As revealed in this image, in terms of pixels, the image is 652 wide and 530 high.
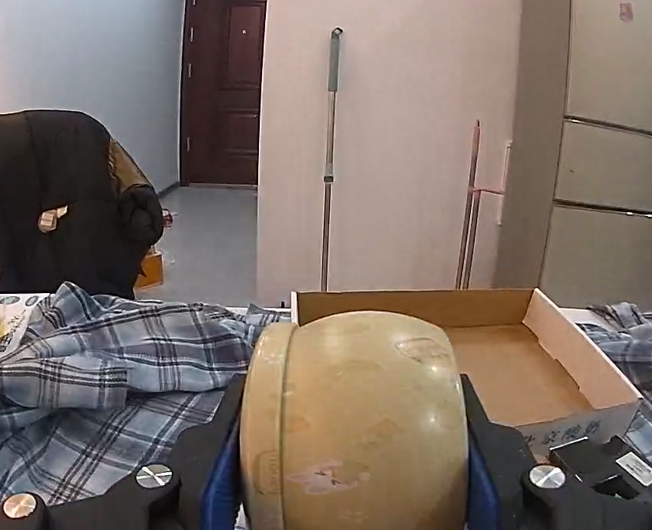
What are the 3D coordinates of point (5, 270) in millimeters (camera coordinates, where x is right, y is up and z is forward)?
(-1025, -18, 1264)

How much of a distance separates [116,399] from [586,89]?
4.449ft

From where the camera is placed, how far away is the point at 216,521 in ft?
0.243

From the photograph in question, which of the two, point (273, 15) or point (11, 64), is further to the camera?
point (11, 64)

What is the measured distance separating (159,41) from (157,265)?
7.574 ft

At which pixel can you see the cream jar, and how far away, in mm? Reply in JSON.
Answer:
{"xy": [350, 449], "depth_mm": 83}

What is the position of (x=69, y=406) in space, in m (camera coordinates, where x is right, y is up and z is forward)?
(-0.172, -0.094, 0.273)

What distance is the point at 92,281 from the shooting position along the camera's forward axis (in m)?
1.358

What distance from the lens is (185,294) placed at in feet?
7.257

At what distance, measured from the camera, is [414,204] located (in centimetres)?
175.9

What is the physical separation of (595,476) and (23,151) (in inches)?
59.90

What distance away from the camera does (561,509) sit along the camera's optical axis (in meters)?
0.062

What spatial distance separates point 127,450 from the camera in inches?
10.97

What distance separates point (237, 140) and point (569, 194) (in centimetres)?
350.9

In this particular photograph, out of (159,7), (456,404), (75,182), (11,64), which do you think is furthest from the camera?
(159,7)

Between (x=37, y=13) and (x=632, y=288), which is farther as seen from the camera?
(x=37, y=13)

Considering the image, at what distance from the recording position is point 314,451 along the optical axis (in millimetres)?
84

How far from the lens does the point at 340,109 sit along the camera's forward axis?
1.664 metres

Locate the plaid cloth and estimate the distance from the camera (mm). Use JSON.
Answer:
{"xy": [41, 437], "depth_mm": 268}
